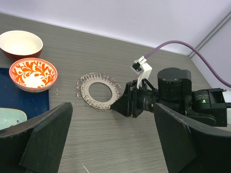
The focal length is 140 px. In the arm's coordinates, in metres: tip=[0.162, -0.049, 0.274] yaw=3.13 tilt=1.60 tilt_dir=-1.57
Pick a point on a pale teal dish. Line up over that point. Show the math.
Pale teal dish: at (11, 116)
Going straight down, the gripper lands at: (74, 163)
Offset right in the image: about -0.163 m
Offset up in the image: about 0.079 m
Image right, in the arm's axes = (cos(yaw), sin(yaw)) = (cos(3.13), sin(3.13)) = (-1.000, 0.012)
Image up, in the arm's axes = (-sin(yaw), cos(yaw)) = (-0.012, -1.000)
Move = offset right * image right + offset up * image up = -0.163 * (-1.000, 0.012) + 0.079 * (-0.012, -1.000) = (0.162, -0.081) m
New position = tip + move = (0.162, -0.049) + (0.162, -0.081) = (0.324, -0.130) m
Length of the move = sqrt(0.162^2 + (-0.081)^2) = 0.181 m
Lined up before moving (within 0.02 m)? 0.181 >= 0.02, so no
